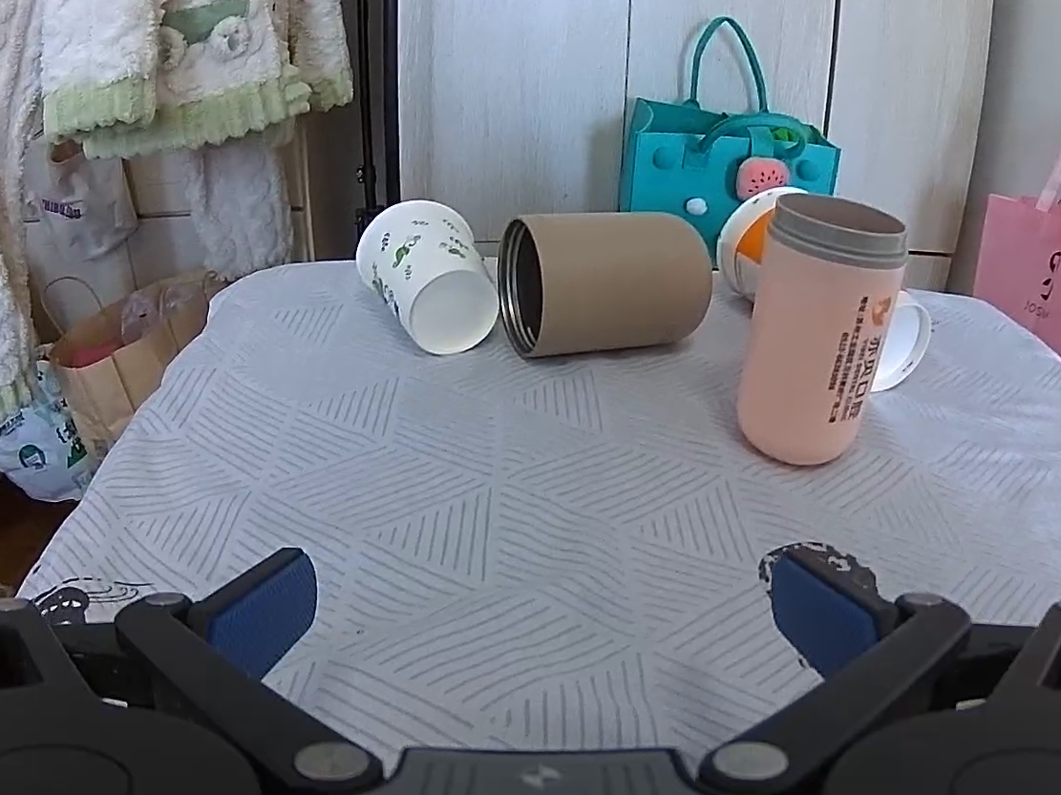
Q1. With only rightward moves allowed in the camera's view, which of the white printed paper cup near (418, 258) or the pink tumbler should be moved to close the gap between them?
A1. the white printed paper cup

Q2. Nudging the pink tumbler so it sits further from the image's vertical centre line means moving it which way, right or left?
A2. right

Q3. First claim: the pink tumbler is closer to the camera than the white printed paper cup near (418, 258). Second claim: the white printed paper cup near (418, 258) is closer to the camera than the pink tumbler. Which should be rejected, the first claim or the second claim?
A3. the second claim

Q4. In the camera image, the white printed paper cup near (418, 258) is absent from which side of the brown cup near (583, 280): right or left?
A4. right

